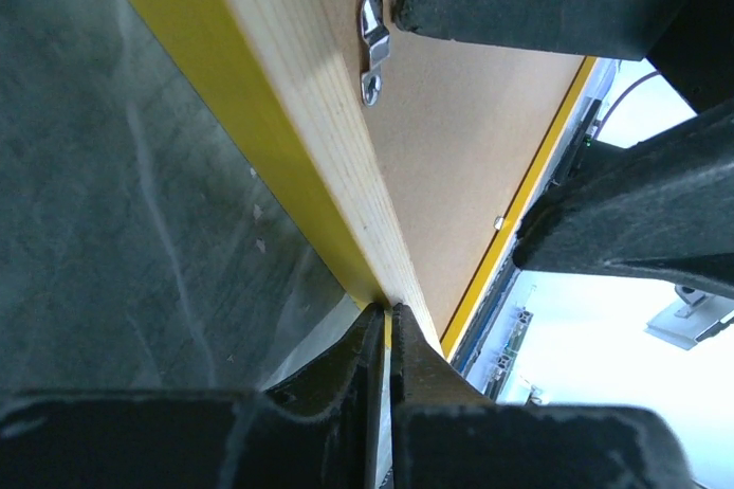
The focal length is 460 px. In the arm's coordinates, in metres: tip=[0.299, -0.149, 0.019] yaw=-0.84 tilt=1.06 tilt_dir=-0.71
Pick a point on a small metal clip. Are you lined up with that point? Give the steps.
Small metal clip: at (374, 32)
Where the gripper would land, going straight down: (350, 293)
Gap right in the image ≈ 0.013 m
Gap up in the image ≈ 0.081 m
Image right, in the arm's axes = (cos(yaw), sin(yaw)) = (cos(-0.84), sin(-0.84)) = (0.667, -0.745)
Image up, in the arm's axes = (-sin(yaw), cos(yaw)) = (0.745, 0.667)
Move = gap right × image right + gap up × image up = 0.013 × (0.667, -0.745) + 0.081 × (0.745, 0.667) = (0.069, 0.044) m
Target = tip + move = (0.299, -0.149) + (0.069, 0.044) = (0.368, -0.105) m
Distance to move = √(0.069² + 0.044²) = 0.082 m
Lined up (within 0.02 m)? 0.082 ≥ 0.02, so no
